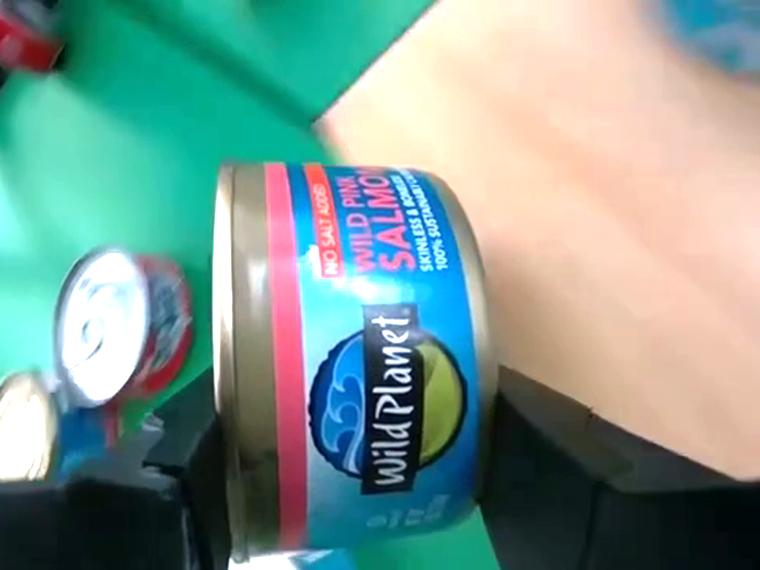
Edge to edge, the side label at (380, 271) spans 33 mm.
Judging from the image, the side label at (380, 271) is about 69 mm long.
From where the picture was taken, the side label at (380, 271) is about 86 mm away.
